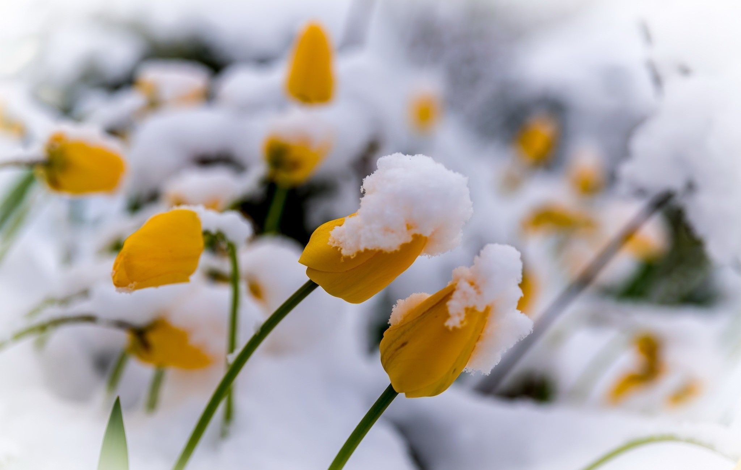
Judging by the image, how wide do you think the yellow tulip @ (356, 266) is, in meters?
0.037 meters or so.
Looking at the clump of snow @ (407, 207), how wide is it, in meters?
0.060 meters, roughly.
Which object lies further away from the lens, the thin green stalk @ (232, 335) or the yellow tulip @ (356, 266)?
The thin green stalk is farther.
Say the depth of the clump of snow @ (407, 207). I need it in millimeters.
About 285 millimeters from the camera.
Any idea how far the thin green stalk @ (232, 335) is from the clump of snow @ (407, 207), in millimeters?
I'd say 193 millimeters.
